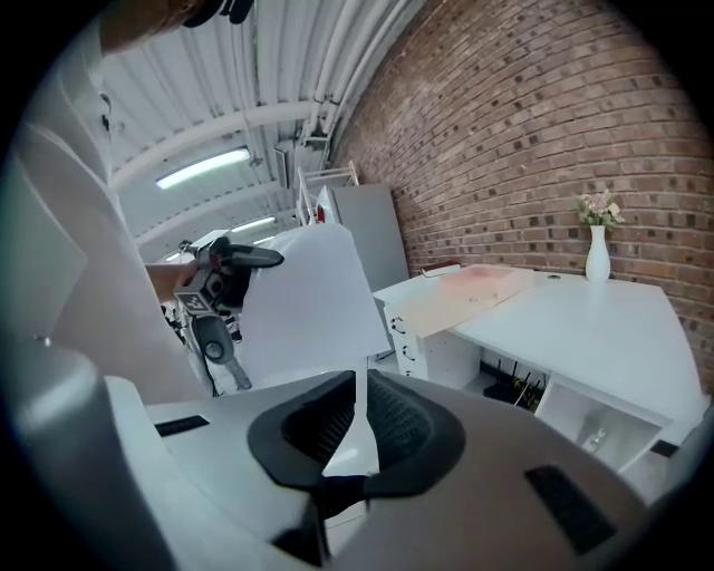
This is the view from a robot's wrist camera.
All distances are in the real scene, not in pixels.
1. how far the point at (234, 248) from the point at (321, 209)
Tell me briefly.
Roughly 1.29 m.
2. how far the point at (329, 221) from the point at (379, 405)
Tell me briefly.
Roughly 1.40 m.
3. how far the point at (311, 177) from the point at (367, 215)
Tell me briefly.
Roughly 0.97 m.
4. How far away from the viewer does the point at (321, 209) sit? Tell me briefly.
About 1.39 m.
